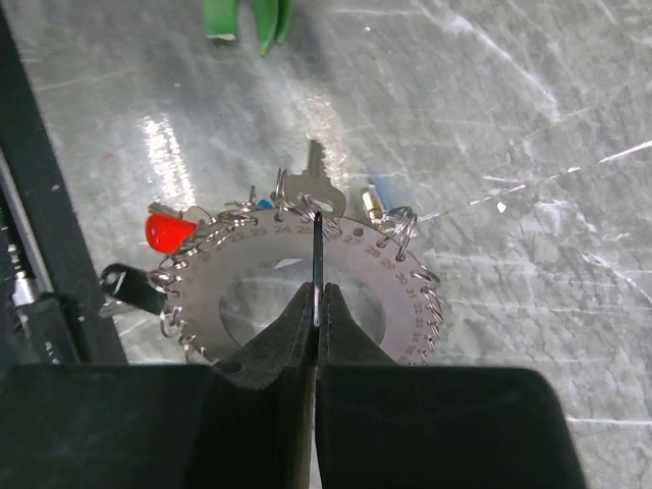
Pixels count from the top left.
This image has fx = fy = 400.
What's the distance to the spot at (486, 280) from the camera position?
262 millimeters
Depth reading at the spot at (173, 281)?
196 millimeters
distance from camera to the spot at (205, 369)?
35 millimeters
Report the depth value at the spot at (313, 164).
250 millimeters
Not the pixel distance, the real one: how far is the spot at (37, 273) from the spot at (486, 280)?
280 millimeters
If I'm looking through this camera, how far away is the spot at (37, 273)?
239 millimeters
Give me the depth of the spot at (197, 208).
239 millimeters
